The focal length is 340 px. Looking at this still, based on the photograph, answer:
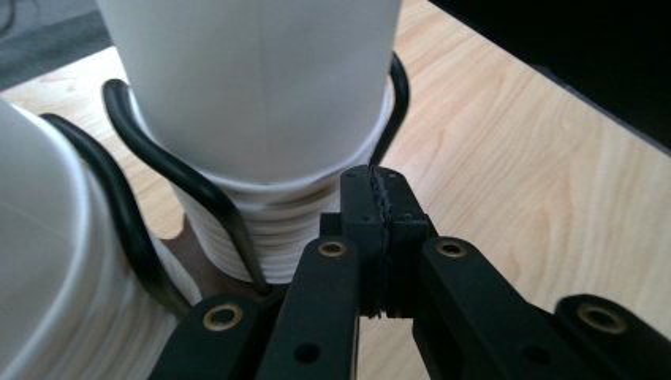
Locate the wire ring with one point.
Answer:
(170,170)

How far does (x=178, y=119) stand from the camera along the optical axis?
0.313ft

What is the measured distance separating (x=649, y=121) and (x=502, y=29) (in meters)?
0.35

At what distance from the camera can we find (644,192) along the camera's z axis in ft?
0.95

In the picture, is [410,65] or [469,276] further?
[410,65]

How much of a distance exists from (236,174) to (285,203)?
0.069 ft

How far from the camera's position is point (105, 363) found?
0.10m

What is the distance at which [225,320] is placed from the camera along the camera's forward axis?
6.2 cm

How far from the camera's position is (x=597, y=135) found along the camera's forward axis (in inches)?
12.44

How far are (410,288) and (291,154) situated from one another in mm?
52

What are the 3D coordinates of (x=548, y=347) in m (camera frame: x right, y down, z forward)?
(0.031, 0.023, 0.049)

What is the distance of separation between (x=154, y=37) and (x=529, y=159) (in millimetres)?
296

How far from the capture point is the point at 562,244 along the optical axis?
9.93 inches

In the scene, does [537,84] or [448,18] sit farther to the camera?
[448,18]

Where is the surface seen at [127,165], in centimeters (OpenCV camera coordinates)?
(-14.5, -1.7, 23.8)

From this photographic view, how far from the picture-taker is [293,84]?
0.09 metres

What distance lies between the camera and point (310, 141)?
0.338 feet

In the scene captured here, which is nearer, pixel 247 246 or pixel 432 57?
pixel 247 246
